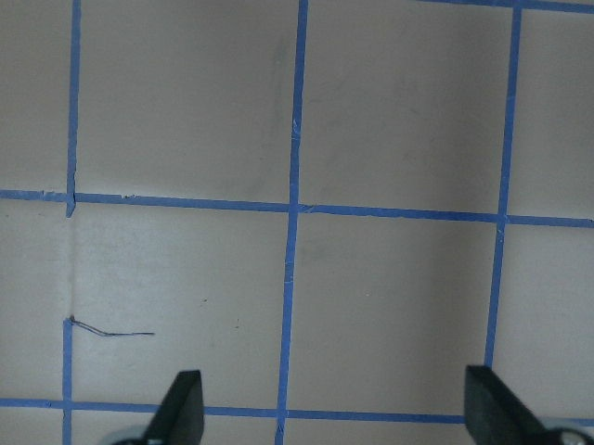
Q1. Need depth of the surface at (355, 361) from the camera. Say it as you would aloud.
A1. fifty centimetres

Q2. How far away does the surface at (155, 159) sit from the point where this was shot? Say it as you would aloud.
A2. forty-eight centimetres

Q3. Give me the depth of the surface at (19, 108). Say it as you would aloud.
A3. forty-seven centimetres

Q4. What is the depth value of the surface at (351, 379)? Say it as you would aloud.
A4. fifty centimetres

Q5. how far away is the surface at (325, 314) from the camera in this shot
Say it as you would aloud.
A5. fifty centimetres

